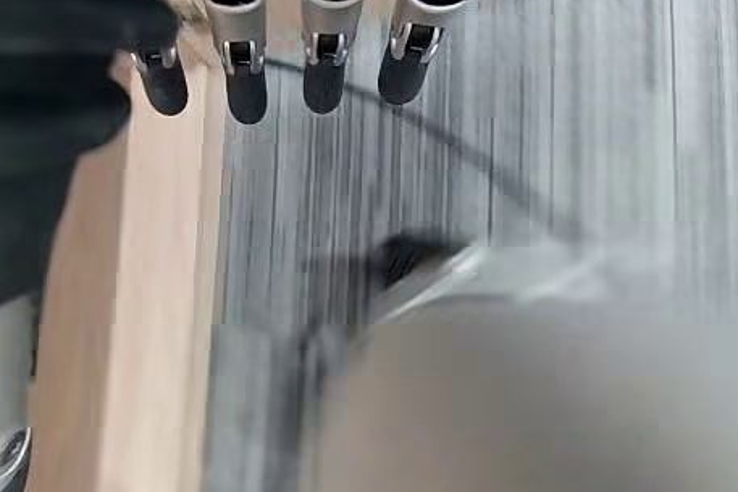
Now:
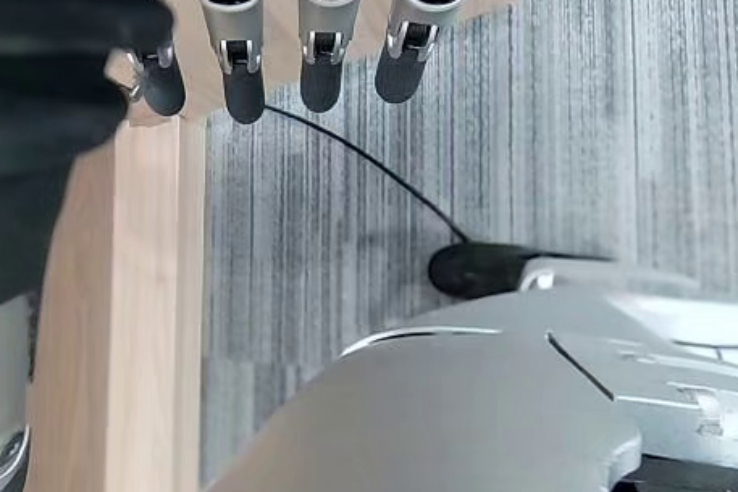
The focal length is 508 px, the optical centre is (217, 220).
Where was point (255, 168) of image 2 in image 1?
[279, 129]
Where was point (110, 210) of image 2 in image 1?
[120, 165]
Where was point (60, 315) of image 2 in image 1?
[56, 279]
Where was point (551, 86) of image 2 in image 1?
[592, 54]
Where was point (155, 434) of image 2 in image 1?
[164, 409]
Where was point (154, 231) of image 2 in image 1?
[170, 188]
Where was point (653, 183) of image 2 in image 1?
[690, 151]
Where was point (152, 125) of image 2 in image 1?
hidden
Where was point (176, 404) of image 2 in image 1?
[189, 375]
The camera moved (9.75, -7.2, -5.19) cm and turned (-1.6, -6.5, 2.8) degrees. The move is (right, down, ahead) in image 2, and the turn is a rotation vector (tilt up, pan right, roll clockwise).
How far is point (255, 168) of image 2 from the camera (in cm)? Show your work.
Same point in image 1: (279, 129)
Lens distortion: small
With the camera's turn undone = (279, 129) rotated by (1.6, 6.5, -2.8) degrees = (334, 108)
Parallax in x = 334 - 255 = 79 px
Pixels from centre = 334 - 217 = 117 px
Depth = (focal length * move right - pixels from centre * move ahead) / parallax = (508 * 9.75 - 117 * (-5.19)) / 79 = (4953 - (-607.23)) / 79 = 5560.23 / 79 = 70.4 cm
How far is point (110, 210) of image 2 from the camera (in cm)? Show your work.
Same point in image 1: (120, 165)
Lens distortion: small
With the camera's turn undone = (120, 165) rotated by (1.6, 6.5, -2.8) degrees = (176, 155)
Parallax in x = 176 - 110 = 66 px
Pixels from centre = 176 - 217 = -41 px
Depth = (focal length * move right - pixels from centre * move ahead) / parallax = (508 * 9.75 - (-41) * (-5.19)) / 66 = (4953 - 212.79) / 66 = 4740.21 / 66 = 71.8 cm
